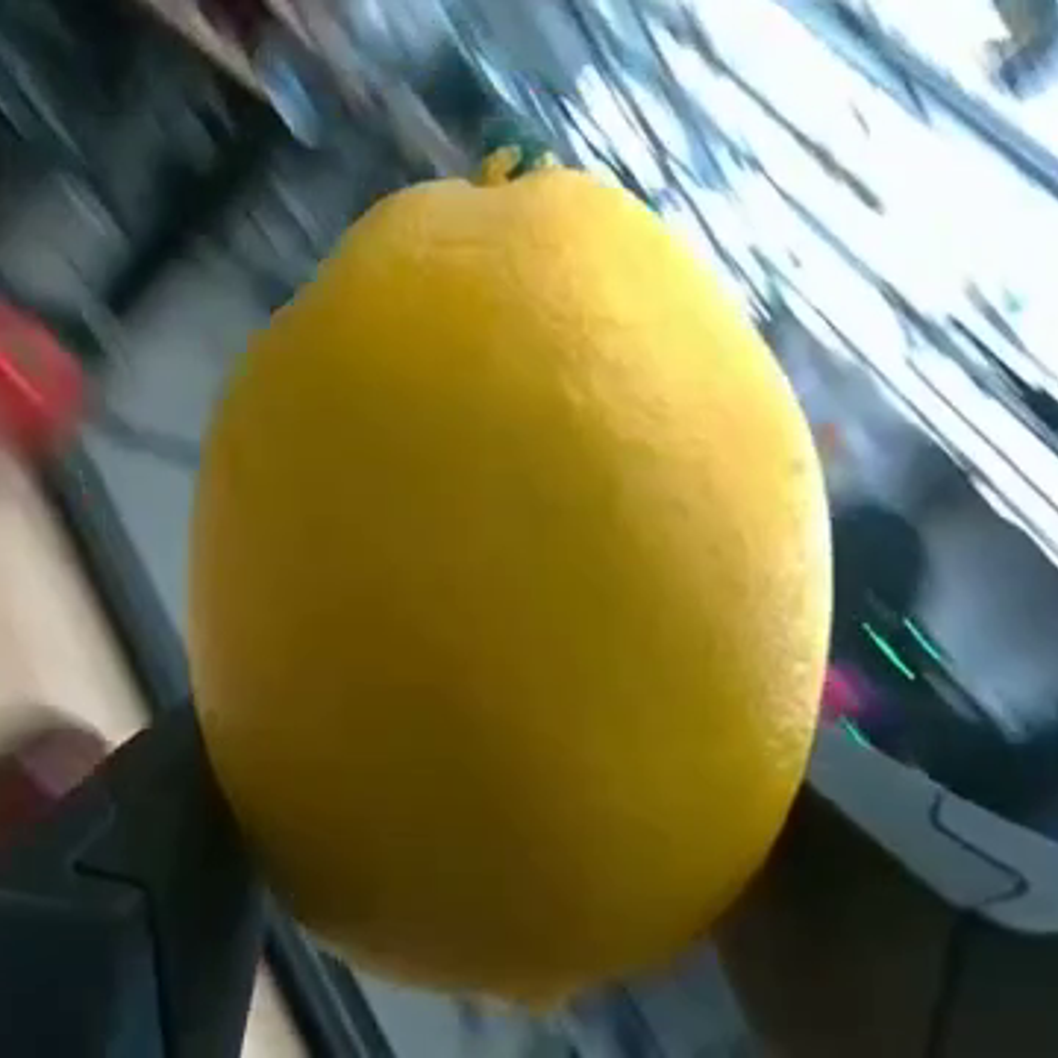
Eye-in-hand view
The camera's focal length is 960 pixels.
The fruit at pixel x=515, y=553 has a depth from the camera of 68 mm.
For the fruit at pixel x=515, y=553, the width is 51 mm.
